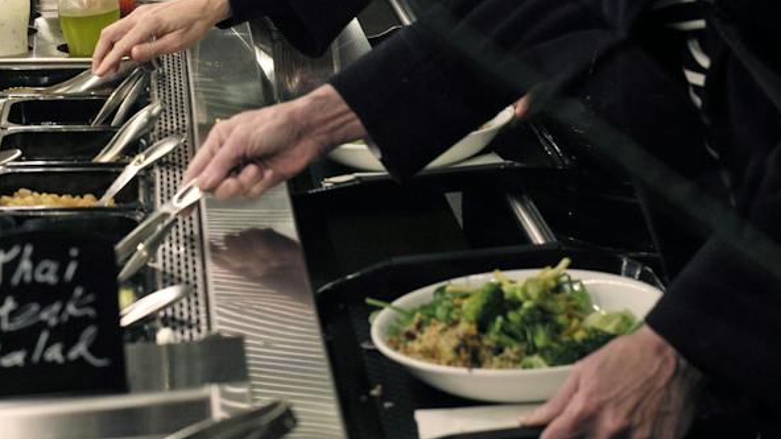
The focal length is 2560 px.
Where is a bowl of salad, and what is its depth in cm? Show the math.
Pixel: (507, 328)
Endpoints: (376, 347), (657, 298)
Apparent size = √((657 − 376)² + (347 − 298)²) = 285 px
True size ≈ 23.3 cm
Distance from the camera = focal length × true size ÷ apparent size = 2560 × 23.3 ÷ 285 = 209.3 cm
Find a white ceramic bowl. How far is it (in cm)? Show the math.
Pixel: (504, 381)
Endpoints: (383, 355), (657, 298)
Apparent size = √((657 − 383)² + (355 − 298)²) = 280 px
True size ≈ 22.0 cm
Distance from the camera = focal length × true size ÷ apparent size = 2560 × 22.0 ÷ 280 = 201.1 cm
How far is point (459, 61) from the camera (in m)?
2.293
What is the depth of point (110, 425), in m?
1.772
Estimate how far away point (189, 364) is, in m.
1.852
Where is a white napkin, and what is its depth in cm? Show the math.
Pixel: (471, 419)
Endpoints: (418, 426), (541, 404)
Apparent size = √((541 − 418)² + (426 − 404)²) = 125 px
True size ≈ 9.7 cm
Distance from the camera = focal length × true size ÷ apparent size = 2560 × 9.7 ÷ 125 = 198.7 cm
